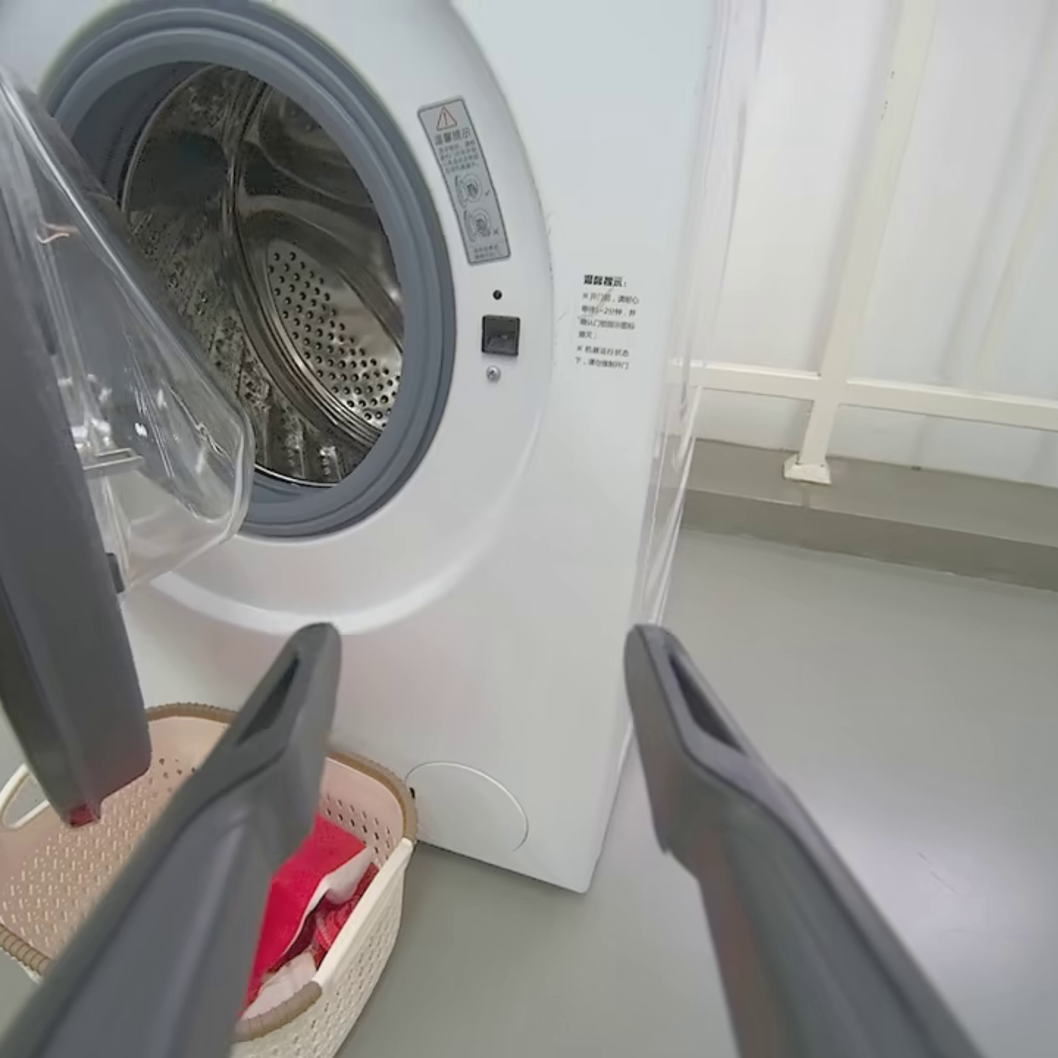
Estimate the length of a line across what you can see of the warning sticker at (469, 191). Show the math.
True size ≈ 8.1 cm
Opposite edges: (440, 103), (493, 260)
Size in the image = √((493 − 440)² + (260 − 103)²) = 166 px
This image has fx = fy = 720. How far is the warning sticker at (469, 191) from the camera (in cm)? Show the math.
Distance from the camera = focal length × true size ÷ size in the image = 720 × 8.1 ÷ 166 = 35.1 cm
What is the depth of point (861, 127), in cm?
93.9
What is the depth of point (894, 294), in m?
1.035
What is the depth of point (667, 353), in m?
0.360
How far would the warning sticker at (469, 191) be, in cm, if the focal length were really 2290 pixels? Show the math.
Distance from the camera = focal length × true size ÷ size in the image = 2290 × 8.1 ÷ 166 = 111.7 cm
